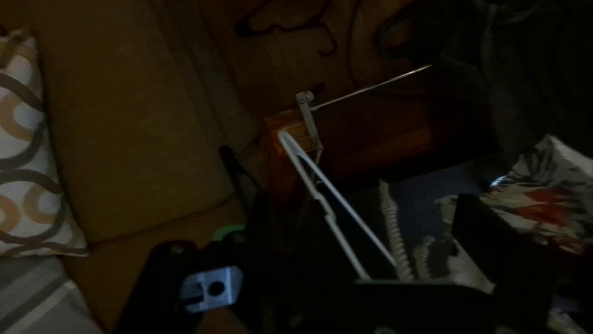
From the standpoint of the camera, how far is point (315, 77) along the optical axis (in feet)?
3.248

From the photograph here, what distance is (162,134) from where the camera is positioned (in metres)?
0.645

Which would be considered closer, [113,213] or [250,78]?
[113,213]

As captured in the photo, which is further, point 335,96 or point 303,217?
point 335,96

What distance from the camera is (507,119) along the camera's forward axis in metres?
0.575

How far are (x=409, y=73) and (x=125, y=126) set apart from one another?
2.288ft

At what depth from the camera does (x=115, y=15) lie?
598mm

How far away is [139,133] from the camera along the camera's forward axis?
2.131 ft

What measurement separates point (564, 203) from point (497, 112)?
0.884ft

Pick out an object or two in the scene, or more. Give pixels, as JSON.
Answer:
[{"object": "rope", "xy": [397, 231]}]

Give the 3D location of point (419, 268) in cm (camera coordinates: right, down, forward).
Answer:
(15.1, 12.6, 42.9)

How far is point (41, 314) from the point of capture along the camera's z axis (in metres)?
0.718

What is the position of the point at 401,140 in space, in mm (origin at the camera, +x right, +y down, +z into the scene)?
(318, -86, 1057)

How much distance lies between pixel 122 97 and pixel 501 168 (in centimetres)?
68.3

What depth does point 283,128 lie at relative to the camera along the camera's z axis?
1.055m

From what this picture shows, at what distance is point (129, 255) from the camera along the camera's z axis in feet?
2.454

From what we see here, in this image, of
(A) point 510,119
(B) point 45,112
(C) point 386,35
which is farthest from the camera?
(C) point 386,35

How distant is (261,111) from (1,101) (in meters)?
0.613
